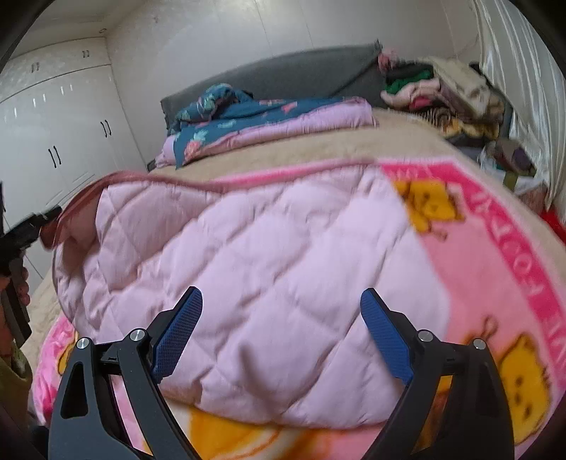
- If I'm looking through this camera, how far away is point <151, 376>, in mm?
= 49
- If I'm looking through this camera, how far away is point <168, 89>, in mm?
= 1765
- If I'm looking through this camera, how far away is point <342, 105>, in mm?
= 988
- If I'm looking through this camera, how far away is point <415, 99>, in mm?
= 993
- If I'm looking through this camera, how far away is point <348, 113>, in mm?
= 957
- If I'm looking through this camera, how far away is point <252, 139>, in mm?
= 1070
